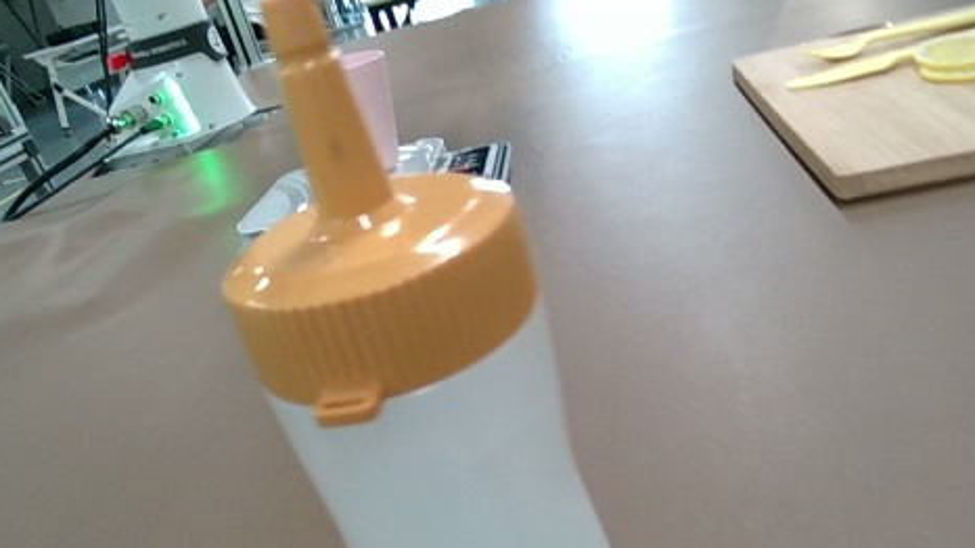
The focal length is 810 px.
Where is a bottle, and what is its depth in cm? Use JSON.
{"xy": [390, 312], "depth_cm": 11.8}
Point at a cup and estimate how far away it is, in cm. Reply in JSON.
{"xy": [375, 82], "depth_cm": 58.6}
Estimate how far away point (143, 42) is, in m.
1.092
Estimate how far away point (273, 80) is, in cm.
148.4
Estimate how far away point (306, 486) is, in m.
0.350
